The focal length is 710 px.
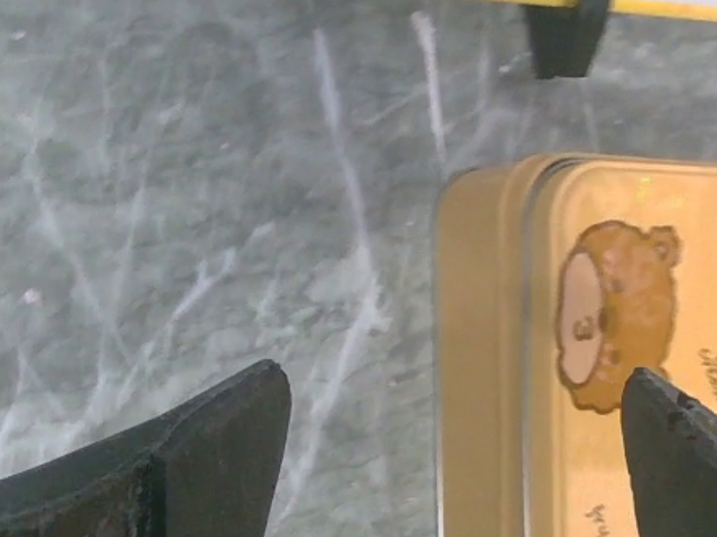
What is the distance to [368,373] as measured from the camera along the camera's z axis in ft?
0.834

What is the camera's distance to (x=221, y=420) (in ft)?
0.379

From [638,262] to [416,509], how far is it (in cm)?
12.4

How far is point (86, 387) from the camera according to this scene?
0.224m

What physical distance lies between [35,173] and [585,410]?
172 millimetres

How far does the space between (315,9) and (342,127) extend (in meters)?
0.039

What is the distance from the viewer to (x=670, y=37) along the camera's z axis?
0.978 feet

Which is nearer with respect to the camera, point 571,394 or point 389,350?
point 571,394

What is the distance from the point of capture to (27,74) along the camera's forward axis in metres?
0.217

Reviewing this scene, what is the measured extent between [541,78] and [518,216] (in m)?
0.092

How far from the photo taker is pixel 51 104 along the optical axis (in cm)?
21.9

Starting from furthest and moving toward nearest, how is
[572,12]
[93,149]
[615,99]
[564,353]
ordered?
[615,99] → [572,12] → [93,149] → [564,353]

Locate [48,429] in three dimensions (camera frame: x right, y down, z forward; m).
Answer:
(-0.088, 0.047, 0.221)

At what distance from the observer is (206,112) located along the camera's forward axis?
23.3 cm

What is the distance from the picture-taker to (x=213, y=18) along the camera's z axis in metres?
0.233

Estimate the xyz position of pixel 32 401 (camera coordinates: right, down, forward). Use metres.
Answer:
(-0.091, 0.038, 0.219)

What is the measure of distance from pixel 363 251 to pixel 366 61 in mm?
65

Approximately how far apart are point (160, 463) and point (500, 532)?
15.8 cm

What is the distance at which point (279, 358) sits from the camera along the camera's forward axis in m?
0.243

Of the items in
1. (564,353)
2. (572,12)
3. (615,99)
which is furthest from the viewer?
(615,99)

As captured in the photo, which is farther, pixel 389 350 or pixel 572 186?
pixel 389 350

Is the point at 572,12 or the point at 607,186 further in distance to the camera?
the point at 572,12

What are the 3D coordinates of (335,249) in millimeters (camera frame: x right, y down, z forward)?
(-7, -6, 249)
